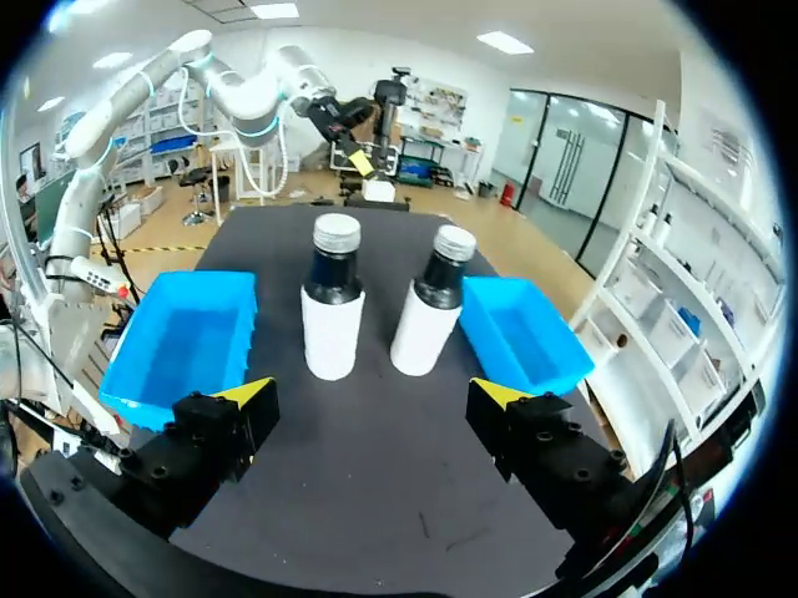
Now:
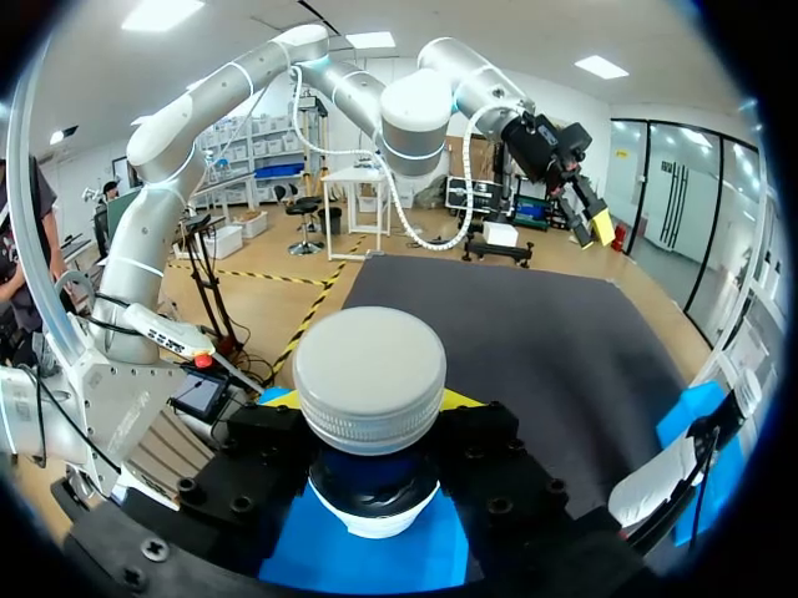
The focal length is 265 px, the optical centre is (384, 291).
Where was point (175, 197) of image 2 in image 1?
[98, 178]
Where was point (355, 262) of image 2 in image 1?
hidden
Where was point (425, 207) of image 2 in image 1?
[312, 169]
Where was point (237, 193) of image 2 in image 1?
[134, 171]
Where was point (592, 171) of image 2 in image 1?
[486, 135]
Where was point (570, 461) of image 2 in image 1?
hidden
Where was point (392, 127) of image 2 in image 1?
[235, 117]
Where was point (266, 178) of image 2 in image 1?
[161, 153]
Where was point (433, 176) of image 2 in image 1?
[320, 139]
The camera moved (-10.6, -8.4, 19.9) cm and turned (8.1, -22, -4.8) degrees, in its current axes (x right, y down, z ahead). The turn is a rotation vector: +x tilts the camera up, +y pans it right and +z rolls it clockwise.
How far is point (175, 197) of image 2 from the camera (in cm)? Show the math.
In image 1: (98, 178)
Lens distortion: too large to triangulate
Depth by eye ≈ 33.1 cm
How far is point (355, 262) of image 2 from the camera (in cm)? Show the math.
In image 1: hidden, so can't triangulate
Depth by eye ≈ 221.1 cm
